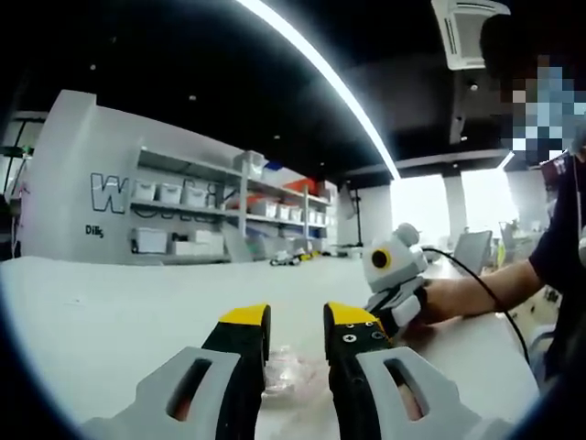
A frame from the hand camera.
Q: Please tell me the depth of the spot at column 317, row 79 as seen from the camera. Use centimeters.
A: I'd say 204.2cm.
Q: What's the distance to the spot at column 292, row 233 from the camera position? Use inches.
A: Maybe 153.0in.
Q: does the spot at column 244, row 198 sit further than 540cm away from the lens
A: No
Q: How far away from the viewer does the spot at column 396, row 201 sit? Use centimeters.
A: Around 471.8cm.
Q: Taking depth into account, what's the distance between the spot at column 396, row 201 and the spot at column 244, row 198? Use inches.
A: Around 158.5in.
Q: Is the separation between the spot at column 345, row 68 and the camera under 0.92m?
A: No
